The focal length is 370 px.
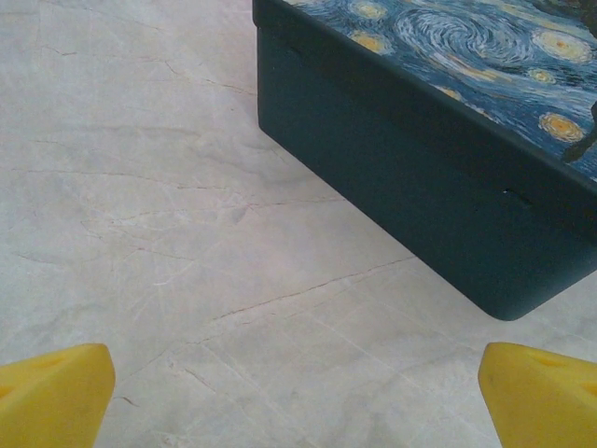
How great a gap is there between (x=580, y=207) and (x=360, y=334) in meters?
0.086

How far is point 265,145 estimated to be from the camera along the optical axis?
0.672 ft

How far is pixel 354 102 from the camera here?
0.480 ft

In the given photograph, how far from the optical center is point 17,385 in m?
0.070

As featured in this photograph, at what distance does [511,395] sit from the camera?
8.1 centimetres

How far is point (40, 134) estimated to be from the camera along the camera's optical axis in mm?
198

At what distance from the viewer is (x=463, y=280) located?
15.6 cm

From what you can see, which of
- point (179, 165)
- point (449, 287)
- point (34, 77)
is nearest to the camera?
point (449, 287)

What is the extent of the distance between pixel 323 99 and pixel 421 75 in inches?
1.86

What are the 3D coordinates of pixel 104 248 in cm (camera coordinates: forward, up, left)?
(16.1, -1.0, 8.3)

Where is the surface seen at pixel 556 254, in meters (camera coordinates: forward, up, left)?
(0.119, -0.010, -0.087)

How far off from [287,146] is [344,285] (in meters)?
0.084

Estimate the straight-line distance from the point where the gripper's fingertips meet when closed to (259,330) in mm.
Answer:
55

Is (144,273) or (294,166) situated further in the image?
(294,166)

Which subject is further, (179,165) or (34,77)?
(34,77)

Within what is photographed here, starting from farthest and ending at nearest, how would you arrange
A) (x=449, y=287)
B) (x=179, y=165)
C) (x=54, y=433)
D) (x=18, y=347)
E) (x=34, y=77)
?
(x=34, y=77), (x=179, y=165), (x=449, y=287), (x=18, y=347), (x=54, y=433)

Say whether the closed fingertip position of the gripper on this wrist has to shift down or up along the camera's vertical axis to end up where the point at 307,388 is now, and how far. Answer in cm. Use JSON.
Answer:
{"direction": "down", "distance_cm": 2.5}

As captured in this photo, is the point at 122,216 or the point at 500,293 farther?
the point at 122,216

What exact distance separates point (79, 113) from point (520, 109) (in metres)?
0.219

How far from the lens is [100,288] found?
15.0 cm

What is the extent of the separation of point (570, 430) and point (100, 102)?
0.250 meters

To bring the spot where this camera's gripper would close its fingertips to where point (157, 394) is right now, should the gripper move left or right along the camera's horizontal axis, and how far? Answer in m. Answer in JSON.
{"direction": "left", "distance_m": 0.049}

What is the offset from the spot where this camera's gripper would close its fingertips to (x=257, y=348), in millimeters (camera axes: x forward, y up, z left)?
(48, -12, 14)

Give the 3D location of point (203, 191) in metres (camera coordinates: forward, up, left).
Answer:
(0.183, 0.017, 0.045)

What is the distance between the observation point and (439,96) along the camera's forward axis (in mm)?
118

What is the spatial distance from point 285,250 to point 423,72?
0.090 metres

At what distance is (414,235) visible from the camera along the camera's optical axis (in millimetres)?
164
